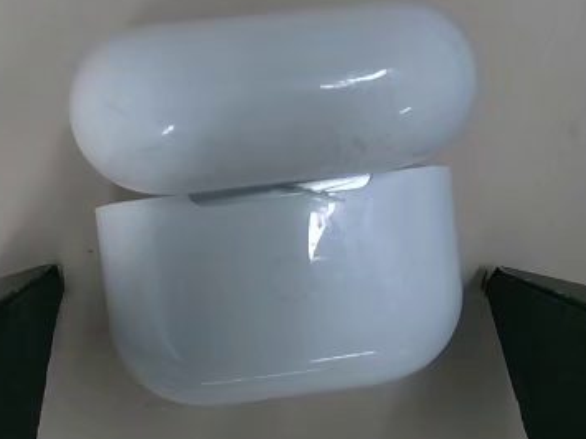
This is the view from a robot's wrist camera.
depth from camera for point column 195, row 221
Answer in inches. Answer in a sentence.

The z-distance from the camera to point column 195, row 221 is 3 inches.

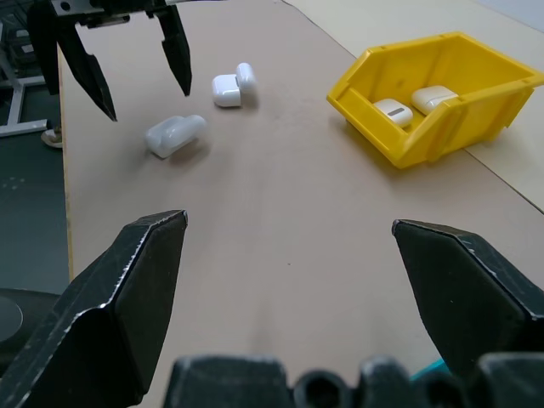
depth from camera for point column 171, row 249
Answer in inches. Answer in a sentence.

The z-distance from the camera to point column 171, row 249 is 3 inches.

